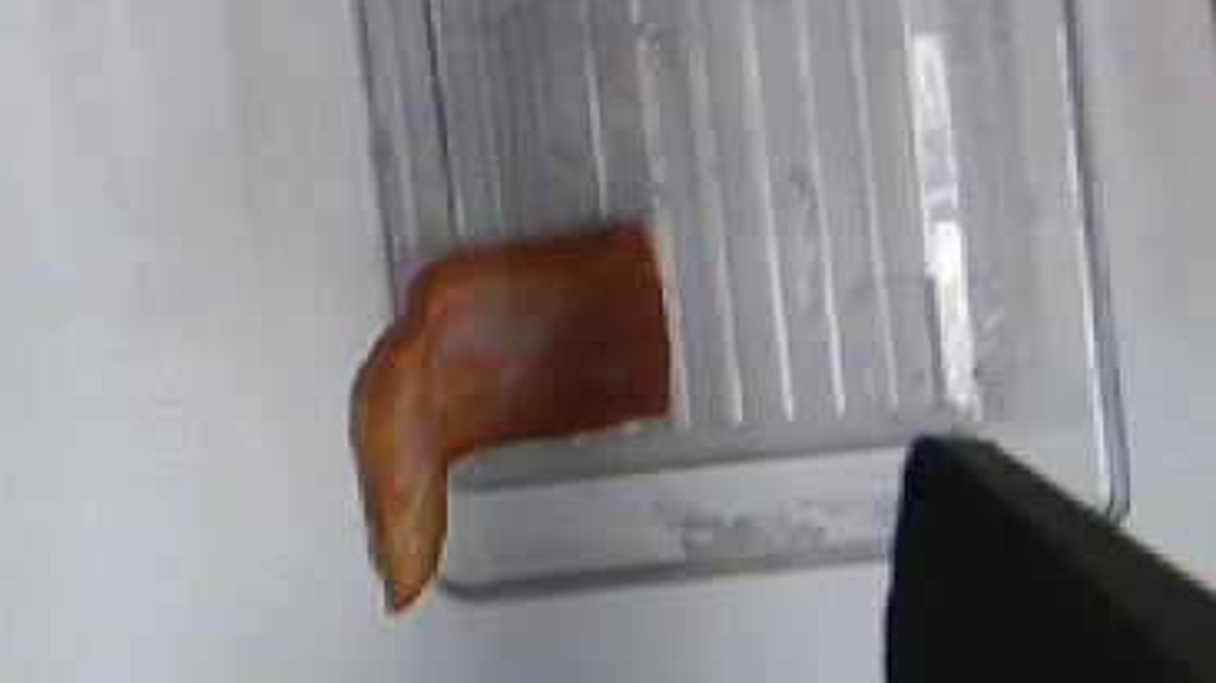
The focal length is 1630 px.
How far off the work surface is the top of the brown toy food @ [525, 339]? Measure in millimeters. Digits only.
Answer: 80
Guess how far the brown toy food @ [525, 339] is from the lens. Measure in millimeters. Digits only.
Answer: 345
